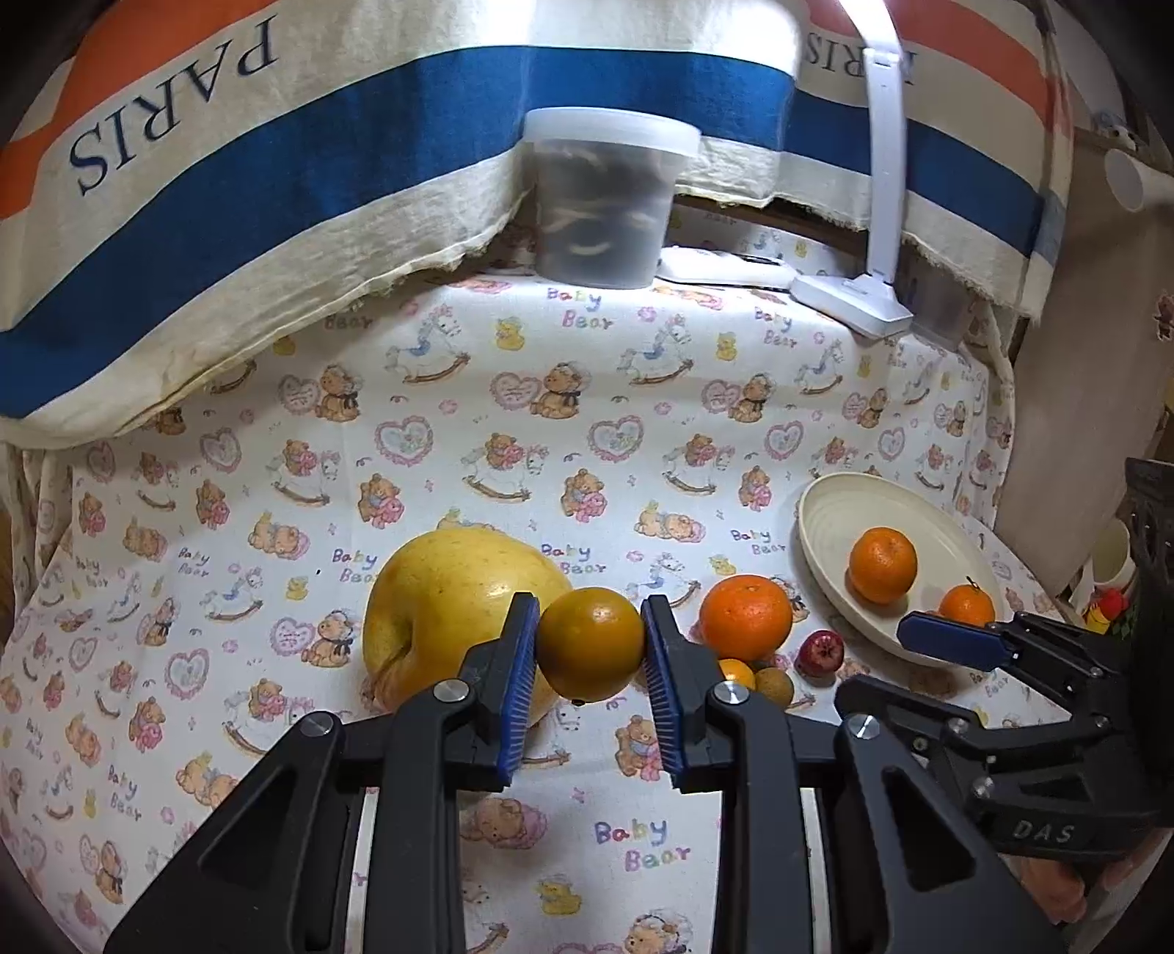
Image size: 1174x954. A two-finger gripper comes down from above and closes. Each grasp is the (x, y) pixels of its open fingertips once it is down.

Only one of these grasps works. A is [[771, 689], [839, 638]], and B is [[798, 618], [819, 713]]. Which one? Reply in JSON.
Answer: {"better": "B", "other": "blocked"}

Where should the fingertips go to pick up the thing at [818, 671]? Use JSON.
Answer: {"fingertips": [[784, 636], [845, 689]]}

